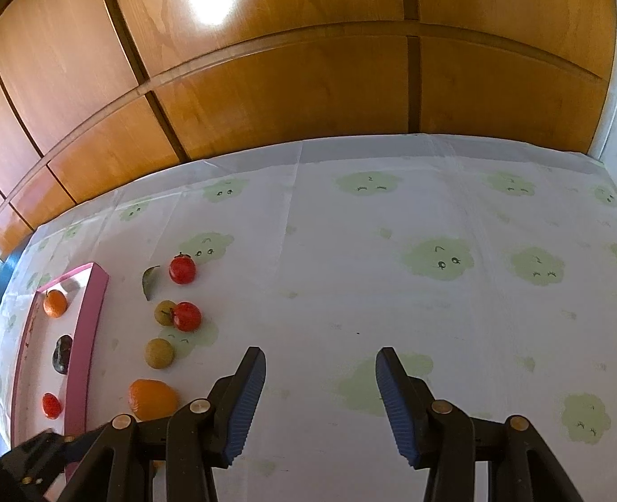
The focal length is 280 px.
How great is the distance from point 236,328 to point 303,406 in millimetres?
87

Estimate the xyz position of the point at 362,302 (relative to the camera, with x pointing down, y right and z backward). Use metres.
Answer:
(0.041, 0.043, -0.214)

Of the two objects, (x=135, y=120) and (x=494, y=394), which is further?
(x=135, y=120)

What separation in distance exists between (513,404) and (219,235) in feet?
1.050

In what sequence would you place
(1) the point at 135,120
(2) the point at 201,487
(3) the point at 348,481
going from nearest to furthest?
(2) the point at 201,487, (3) the point at 348,481, (1) the point at 135,120

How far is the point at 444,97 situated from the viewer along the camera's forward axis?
1.050 feet

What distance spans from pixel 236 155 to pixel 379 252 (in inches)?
10.81

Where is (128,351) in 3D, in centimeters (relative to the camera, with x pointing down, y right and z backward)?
(9.6, -18.5, -22.2)

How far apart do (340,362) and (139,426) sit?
149 millimetres

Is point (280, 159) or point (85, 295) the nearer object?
point (85, 295)

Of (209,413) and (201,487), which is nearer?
(201,487)

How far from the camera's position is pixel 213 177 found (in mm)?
369

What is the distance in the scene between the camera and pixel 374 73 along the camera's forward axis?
313 mm

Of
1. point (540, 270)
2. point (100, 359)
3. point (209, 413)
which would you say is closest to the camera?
point (209, 413)

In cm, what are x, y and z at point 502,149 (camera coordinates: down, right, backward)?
(-15.9, 28.0, -31.2)

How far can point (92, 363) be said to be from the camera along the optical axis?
0.714 feet

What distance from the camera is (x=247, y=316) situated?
0.225 meters

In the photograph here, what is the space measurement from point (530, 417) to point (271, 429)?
0.643 ft

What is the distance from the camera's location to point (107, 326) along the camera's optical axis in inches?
9.66

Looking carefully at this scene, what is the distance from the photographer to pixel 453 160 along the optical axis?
306 mm

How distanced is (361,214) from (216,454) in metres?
0.247

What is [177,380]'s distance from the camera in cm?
19.8

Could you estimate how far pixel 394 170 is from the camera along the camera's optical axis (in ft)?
1.006
